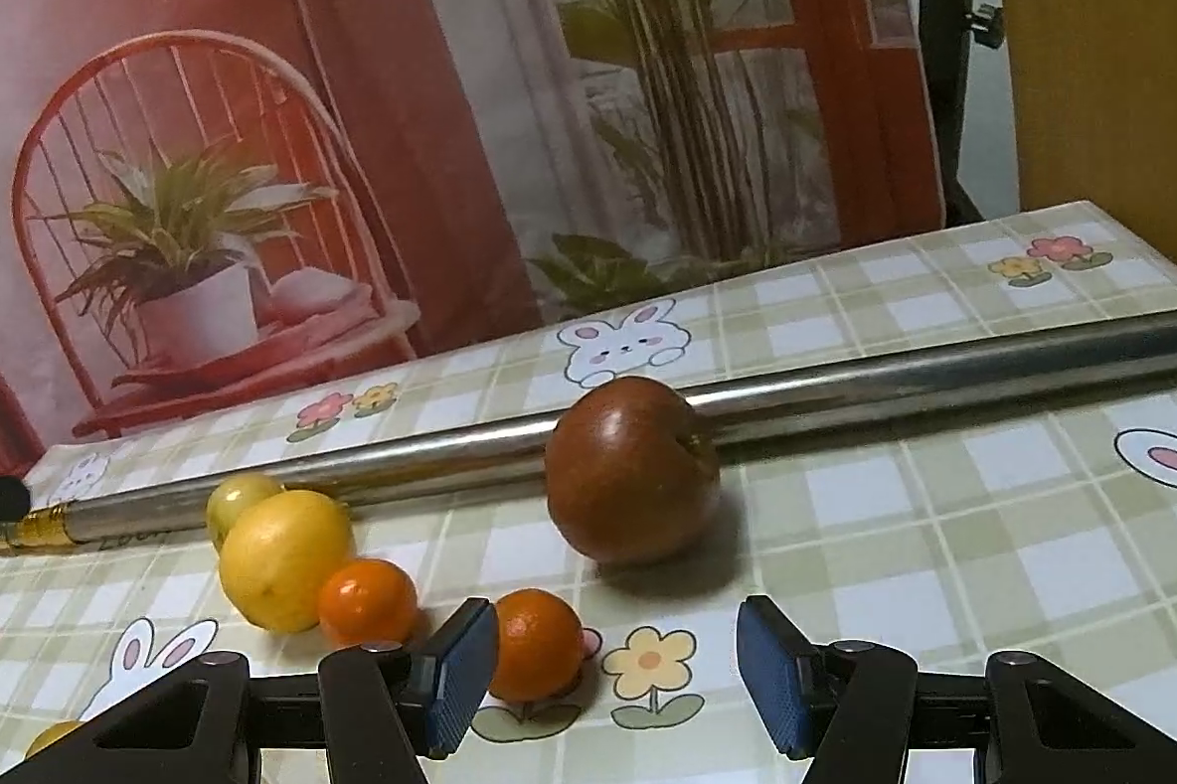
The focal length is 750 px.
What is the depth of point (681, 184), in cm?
60.7
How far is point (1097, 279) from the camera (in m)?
0.334
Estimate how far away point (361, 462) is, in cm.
33.2
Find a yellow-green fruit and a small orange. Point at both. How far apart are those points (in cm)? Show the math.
Yellow-green fruit: at (239, 495), depth ≈ 30.7 cm
Small orange: at (542, 634), depth ≈ 21.9 cm
Gap across the image ≈ 15.3 cm
Depth gap = 30.7 − 21.9 = 8.8 cm
Distance = √(gap across the image² + depth gap²) = √(15.3² + 8.8²) = 17.7 cm
